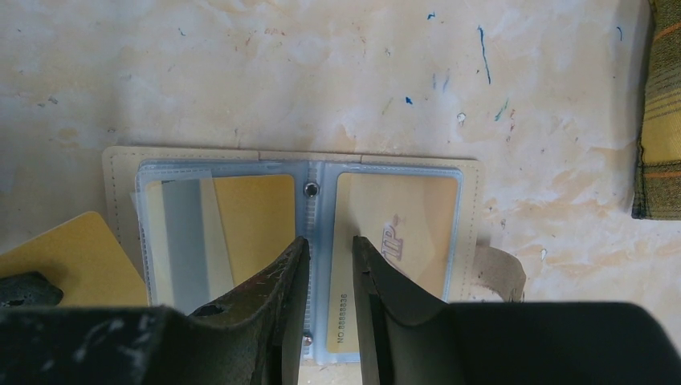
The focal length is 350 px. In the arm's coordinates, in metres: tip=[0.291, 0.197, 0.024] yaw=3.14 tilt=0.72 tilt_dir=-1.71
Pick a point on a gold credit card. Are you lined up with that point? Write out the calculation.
Gold credit card: pixel (68, 253)
Going straight down, the gripper lands at: (330, 238)
Gap right in the image ≈ -0.087 m
Gap up in the image ≈ 0.008 m (measured parallel to the ground, though from here the point appears below the landing spot)
Image right, in the arm's axes = (cos(yaw), sin(yaw)) = (cos(3.14), sin(3.14)) = (-1.000, 0.002)
Image up, in the arm's axes = (-sin(yaw), cos(yaw)) = (-0.002, -1.000)
Move = gap right × image right + gap up × image up = -0.087 × (-1.000, 0.002) + 0.008 × (-0.002, -1.000) = (0.087, -0.008) m
Target = tip + move = (0.291, 0.197) + (0.087, -0.008) = (0.378, 0.189) m
Distance to move = √(0.087² + (-0.008)²) = 0.087 m
Lined up (within 0.02 m)? 0.087 ≥ 0.02, so no
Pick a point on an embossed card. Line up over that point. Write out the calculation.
Embossed card: pixel (402, 217)
Going straight down, the gripper lands at: (330, 238)
Gap right in the image ≈ 0.033 m
Gap up in the image ≈ 0.009 m
Image right, in the arm's axes = (cos(yaw), sin(yaw)) = (cos(3.14), sin(3.14)) = (-1.000, 0.002)
Image up, in the arm's axes = (-sin(yaw), cos(yaw)) = (-0.002, -1.000)
Move = gap right × image right + gap up × image up = 0.033 × (-1.000, 0.002) + 0.009 × (-0.002, -1.000) = (-0.033, -0.009) m
Target = tip + move = (0.291, 0.197) + (-0.033, -0.009) = (0.258, 0.188) m
Distance to move = √((-0.033)² + (-0.009)²) = 0.034 m
Lined up to begin with (within 0.02 m)? 0.034 ≥ 0.02, so no
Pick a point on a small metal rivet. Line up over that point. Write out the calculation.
Small metal rivet: pixel (310, 190)
Going straight down, the gripper lands at: (330, 238)
Gap right in the image ≈ -0.009 m
Gap up in the image ≈ 0.022 m
Image right, in the arm's axes = (cos(yaw), sin(yaw)) = (cos(3.14), sin(3.14)) = (-1.000, 0.002)
Image up, in the arm's axes = (-sin(yaw), cos(yaw)) = (-0.002, -1.000)
Move = gap right × image right + gap up × image up = -0.009 × (-1.000, 0.002) + 0.022 × (-0.002, -1.000) = (0.009, -0.022) m
Target = tip + move = (0.291, 0.197) + (0.009, -0.022) = (0.300, 0.175) m
Distance to move = √(0.009² + (-0.022)²) = 0.024 m
Lined up to begin with (within 0.02 m)? 0.024 ≥ 0.02, so no
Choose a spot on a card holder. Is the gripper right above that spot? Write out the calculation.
Card holder: pixel (201, 153)
Going straight down, the gripper lands at: (330, 238)
Gap right in the image ≈ -0.054 m
Gap up in the image ≈ 0.038 m
Image right, in the arm's axes = (cos(yaw), sin(yaw)) = (cos(3.14), sin(3.14)) = (-1.000, 0.002)
Image up, in the arm's axes = (-sin(yaw), cos(yaw)) = (-0.002, -1.000)
Move = gap right × image right + gap up × image up = -0.054 × (-1.000, 0.002) + 0.038 × (-0.002, -1.000) = (0.054, -0.038) m
Target = tip + move = (0.291, 0.197) + (0.054, -0.038) = (0.345, 0.159) m
Distance to move = √(0.054² + (-0.038)²) = 0.066 m
Lined up (within 0.02 m)? 0.066 ≥ 0.02, so no
